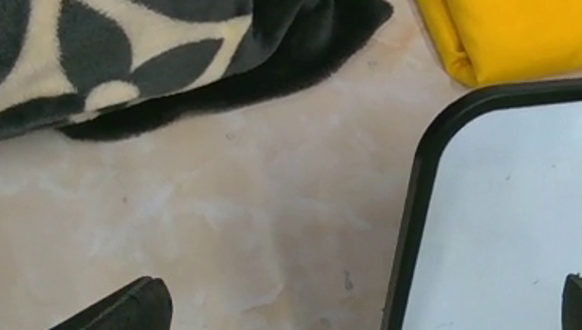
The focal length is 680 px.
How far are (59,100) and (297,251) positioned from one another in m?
0.136

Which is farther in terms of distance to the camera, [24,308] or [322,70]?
[322,70]

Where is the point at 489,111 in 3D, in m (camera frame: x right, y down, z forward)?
(0.052, -0.014, 0.175)

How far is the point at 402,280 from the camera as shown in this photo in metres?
0.205

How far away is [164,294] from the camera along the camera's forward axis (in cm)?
14.6

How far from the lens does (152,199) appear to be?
0.344 meters

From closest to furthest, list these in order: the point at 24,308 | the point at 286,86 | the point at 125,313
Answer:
the point at 125,313 < the point at 24,308 < the point at 286,86

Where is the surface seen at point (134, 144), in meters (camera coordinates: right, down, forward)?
(-0.077, -0.010, 0.354)

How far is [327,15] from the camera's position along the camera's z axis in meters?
0.397

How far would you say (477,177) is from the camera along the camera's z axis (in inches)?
7.40

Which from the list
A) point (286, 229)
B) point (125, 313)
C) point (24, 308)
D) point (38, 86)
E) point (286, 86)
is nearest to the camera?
point (125, 313)

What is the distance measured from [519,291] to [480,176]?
0.199 ft

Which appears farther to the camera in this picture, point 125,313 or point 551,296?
point 551,296

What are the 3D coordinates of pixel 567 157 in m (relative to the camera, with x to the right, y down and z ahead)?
(0.082, -0.002, 0.194)

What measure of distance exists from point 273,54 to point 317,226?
9.7 cm

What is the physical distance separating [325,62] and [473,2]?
0.323 feet

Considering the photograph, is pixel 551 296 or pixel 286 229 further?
pixel 286 229

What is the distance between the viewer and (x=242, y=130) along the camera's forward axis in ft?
1.218

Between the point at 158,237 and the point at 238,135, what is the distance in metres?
0.071

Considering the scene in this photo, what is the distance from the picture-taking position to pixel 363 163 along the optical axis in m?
0.382

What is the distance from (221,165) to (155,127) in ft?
0.125

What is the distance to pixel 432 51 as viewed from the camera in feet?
1.393

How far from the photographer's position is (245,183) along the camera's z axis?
360 millimetres
